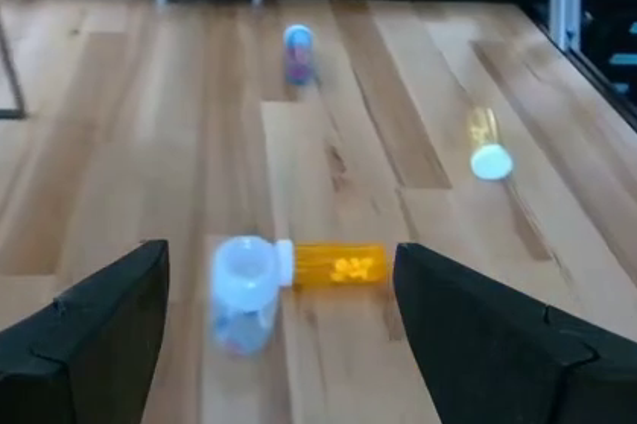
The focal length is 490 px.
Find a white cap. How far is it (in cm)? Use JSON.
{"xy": [491, 161], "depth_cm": 35.8}
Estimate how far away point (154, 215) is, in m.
0.327
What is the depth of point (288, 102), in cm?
42.2
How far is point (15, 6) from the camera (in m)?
0.524
